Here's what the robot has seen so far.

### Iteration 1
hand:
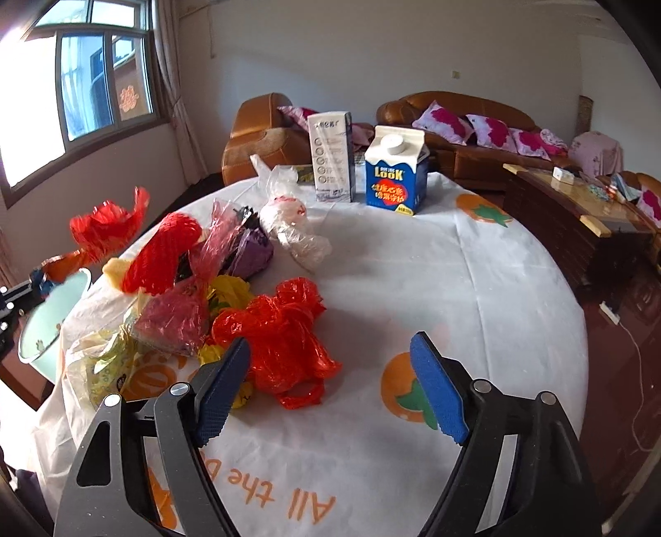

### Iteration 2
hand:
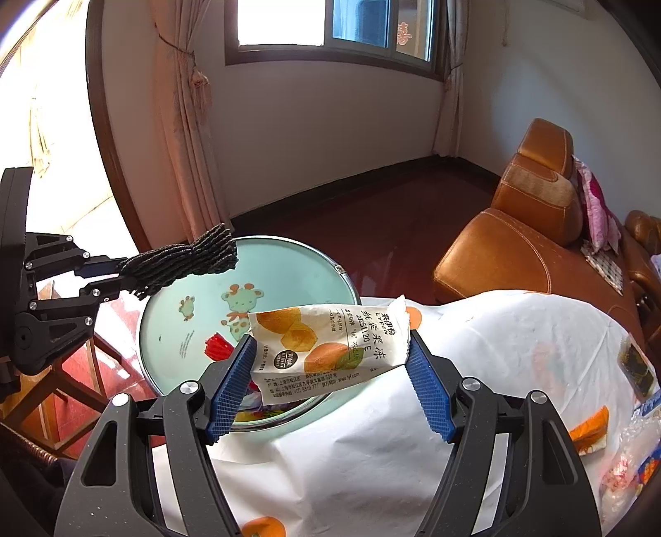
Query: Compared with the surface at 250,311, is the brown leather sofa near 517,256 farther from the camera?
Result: yes
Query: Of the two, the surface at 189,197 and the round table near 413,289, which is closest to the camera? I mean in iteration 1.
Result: the round table near 413,289
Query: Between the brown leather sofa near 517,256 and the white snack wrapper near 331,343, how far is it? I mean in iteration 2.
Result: about 80.7 centimetres
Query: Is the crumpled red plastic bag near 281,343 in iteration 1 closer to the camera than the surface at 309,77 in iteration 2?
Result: yes
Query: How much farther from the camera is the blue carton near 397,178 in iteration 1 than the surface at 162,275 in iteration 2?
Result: 10.9 centimetres
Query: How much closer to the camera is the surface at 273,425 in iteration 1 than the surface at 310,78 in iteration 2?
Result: 87.8 centimetres
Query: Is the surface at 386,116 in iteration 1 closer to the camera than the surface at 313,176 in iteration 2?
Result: no
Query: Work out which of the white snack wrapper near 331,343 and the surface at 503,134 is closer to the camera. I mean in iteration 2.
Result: the white snack wrapper near 331,343
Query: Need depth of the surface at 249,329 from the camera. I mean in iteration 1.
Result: about 13.0 centimetres
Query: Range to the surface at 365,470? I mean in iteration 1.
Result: about 10.2 centimetres
